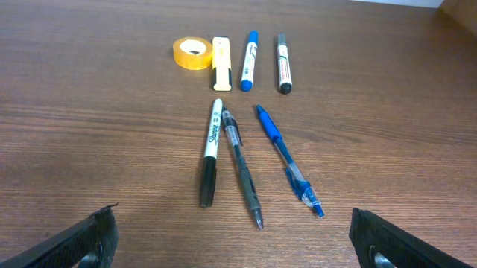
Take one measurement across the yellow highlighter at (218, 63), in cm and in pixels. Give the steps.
Real size ≈ 2.4 cm
Edges: (212, 64), (230, 63)
Size in the image = √((230 - 212)² + (64 - 63)²) = 18 px
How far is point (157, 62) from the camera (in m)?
0.341
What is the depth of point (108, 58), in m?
0.336
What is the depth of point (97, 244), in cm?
8.0
